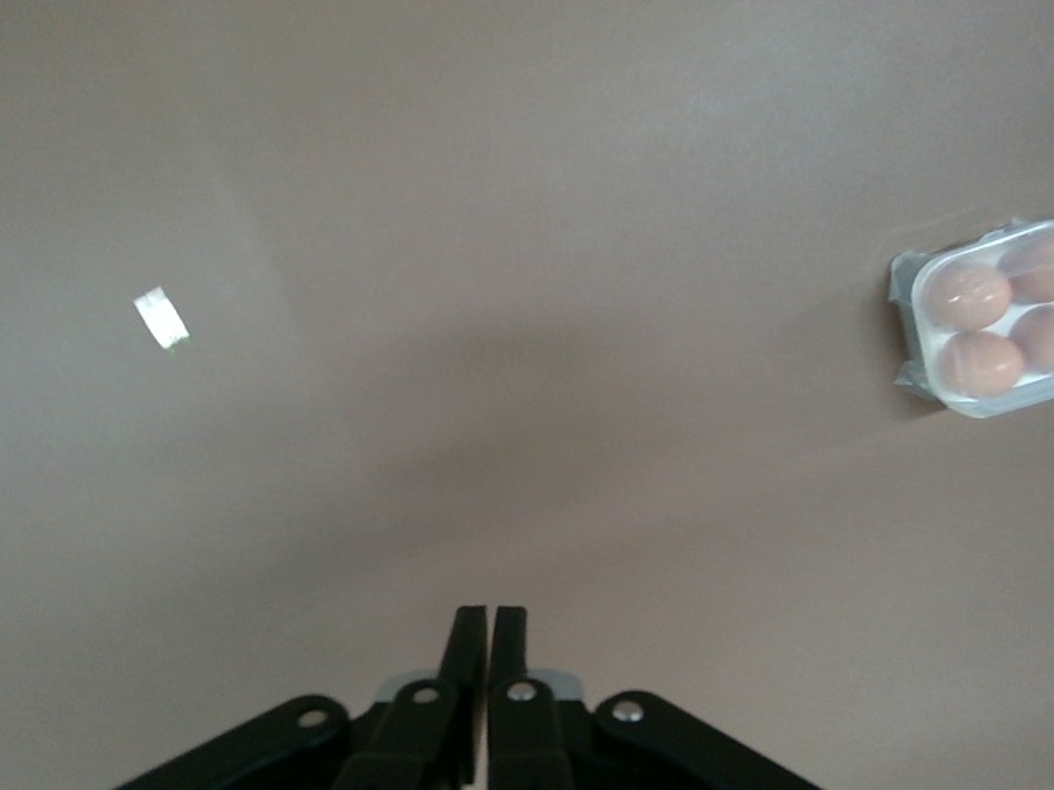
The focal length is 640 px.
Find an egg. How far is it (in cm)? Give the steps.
Position in the image: (979, 362)
Edges: (981, 331), (981, 397)
Size in pixels = 397 - 331 = 66 px
Real size: about 3.9 cm
Distance = focal length * real size / size in pixels = 640 * 3.9 / 66 = 37.8 cm
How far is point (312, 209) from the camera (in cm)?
42.4
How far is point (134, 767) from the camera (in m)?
0.554
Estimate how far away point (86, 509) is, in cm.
49.2
